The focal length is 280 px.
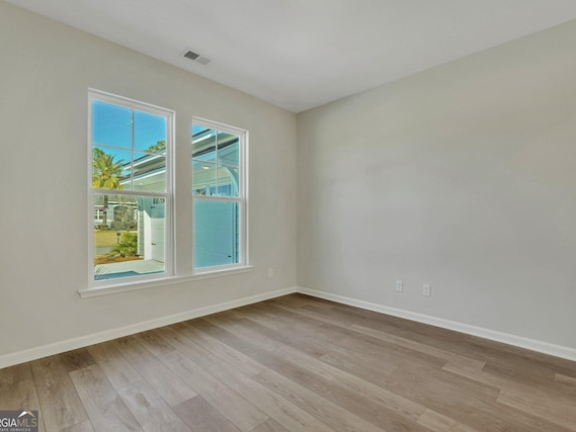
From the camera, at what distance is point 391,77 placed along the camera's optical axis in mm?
3257

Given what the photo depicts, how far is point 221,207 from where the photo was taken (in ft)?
12.1

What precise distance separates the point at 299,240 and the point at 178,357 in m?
2.46

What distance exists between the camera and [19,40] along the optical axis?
2300 mm

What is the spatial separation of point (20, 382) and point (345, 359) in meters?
2.32

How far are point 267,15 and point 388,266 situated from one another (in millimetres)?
2846

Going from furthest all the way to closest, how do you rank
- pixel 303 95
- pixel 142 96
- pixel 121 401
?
pixel 303 95, pixel 142 96, pixel 121 401

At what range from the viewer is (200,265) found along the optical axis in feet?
11.3

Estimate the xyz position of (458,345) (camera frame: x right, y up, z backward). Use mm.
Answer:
(1549, -1178, -2512)

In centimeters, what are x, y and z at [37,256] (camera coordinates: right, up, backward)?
(-202, -33, -237)

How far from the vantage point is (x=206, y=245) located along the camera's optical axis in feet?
11.5

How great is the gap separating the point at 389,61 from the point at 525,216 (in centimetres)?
200

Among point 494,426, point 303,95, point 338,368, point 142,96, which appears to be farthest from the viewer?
point 303,95

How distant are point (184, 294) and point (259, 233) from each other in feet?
4.13

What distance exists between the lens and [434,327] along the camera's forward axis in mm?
2949

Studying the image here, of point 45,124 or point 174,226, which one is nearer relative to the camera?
point 45,124

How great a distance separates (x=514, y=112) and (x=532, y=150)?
0.38 meters

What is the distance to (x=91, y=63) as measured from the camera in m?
2.62

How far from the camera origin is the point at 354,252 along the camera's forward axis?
371 centimetres

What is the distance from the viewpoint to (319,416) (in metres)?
1.63

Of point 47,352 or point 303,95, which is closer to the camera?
point 47,352

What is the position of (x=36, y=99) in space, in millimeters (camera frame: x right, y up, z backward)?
(-2034, 946, -2370)

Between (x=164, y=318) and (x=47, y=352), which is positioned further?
(x=164, y=318)
